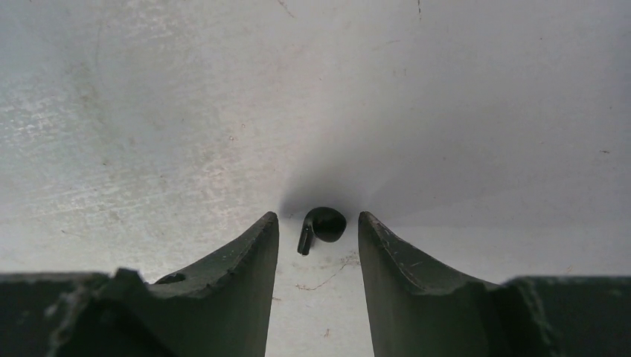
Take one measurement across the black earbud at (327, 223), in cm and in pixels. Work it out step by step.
Actual size ≈ 2.3 cm
Opposite edges: (300, 236), (343, 216)
Size in pixels = √((343 - 300)² + (236 - 216)²) = 47 px
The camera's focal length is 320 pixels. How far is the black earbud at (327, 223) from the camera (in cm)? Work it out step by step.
Distance from the camera = focal length · actual size / size in pixels = 320 · 2.3 / 47 = 15.7 cm
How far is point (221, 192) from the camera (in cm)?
15.4
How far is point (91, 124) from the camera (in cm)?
14.7
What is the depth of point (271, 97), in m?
0.132
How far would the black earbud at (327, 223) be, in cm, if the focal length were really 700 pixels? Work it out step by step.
Distance from the camera = focal length · actual size / size in pixels = 700 · 2.3 / 47 = 34.3 cm
